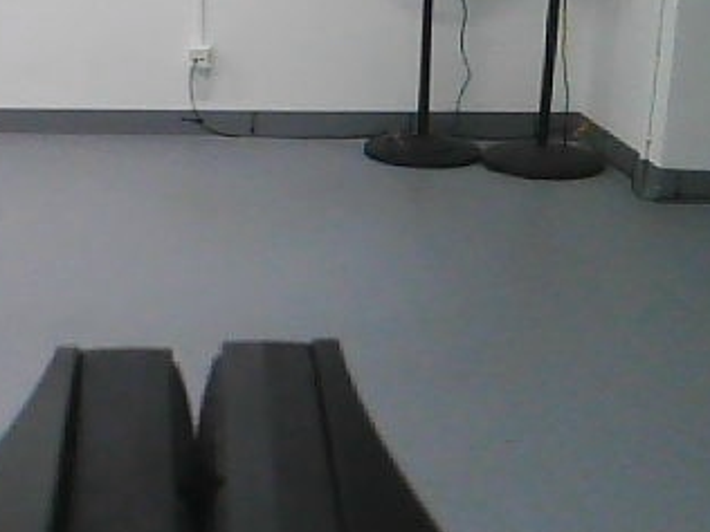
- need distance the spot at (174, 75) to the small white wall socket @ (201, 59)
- Approximately 0.12 m
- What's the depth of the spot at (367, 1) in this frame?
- Approximately 3.84 m
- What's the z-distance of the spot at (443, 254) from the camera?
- Approximately 2.89 m
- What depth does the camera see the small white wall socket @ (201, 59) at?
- Approximately 3.84 m
